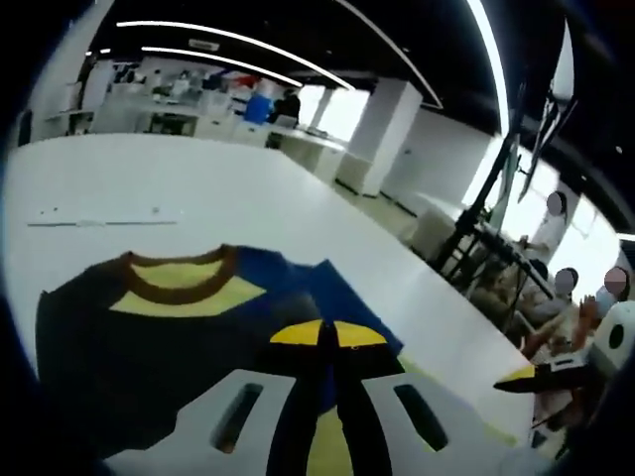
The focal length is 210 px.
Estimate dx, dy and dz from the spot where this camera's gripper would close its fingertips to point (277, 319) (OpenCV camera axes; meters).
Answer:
(-0.041, 0.027, 0.050)

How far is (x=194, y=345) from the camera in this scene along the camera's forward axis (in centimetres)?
11.8

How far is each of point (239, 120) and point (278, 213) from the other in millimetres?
2074

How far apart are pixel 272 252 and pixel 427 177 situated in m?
4.822

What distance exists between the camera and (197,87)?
3.821m

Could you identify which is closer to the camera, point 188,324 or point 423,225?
point 188,324

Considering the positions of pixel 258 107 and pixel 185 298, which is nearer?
pixel 185 298

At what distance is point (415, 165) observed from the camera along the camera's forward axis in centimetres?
441.8

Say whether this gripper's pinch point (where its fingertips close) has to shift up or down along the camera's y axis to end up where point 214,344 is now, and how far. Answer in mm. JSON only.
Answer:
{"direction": "down", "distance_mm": 34}

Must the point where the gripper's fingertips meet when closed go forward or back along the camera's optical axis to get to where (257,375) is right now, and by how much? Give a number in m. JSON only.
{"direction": "back", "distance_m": 0.067}

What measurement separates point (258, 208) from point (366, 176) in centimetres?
392.0

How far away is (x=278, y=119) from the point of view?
125.53 inches

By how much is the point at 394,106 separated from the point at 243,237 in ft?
14.348

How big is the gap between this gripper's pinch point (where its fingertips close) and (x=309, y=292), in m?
0.095

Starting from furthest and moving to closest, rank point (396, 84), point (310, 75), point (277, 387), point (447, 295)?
point (310, 75), point (396, 84), point (447, 295), point (277, 387)

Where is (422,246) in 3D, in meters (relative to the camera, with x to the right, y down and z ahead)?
(1.137, 0.153, 2.316)

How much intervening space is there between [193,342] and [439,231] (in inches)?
95.47

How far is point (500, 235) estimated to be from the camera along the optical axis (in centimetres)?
38.1

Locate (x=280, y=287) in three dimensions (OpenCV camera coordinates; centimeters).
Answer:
(-4.7, 5.5, 21.0)

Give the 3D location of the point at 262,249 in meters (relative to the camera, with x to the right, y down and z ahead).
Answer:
(-0.076, 0.019, 0.242)

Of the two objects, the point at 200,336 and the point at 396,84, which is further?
the point at 396,84

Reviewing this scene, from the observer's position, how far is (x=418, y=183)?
14.449ft

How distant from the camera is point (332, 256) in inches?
12.44

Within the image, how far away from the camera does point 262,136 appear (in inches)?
79.74

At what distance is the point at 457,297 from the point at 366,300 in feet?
0.789

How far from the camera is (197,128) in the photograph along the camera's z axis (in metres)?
1.540

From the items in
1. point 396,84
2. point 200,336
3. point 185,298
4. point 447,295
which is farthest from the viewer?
point 396,84
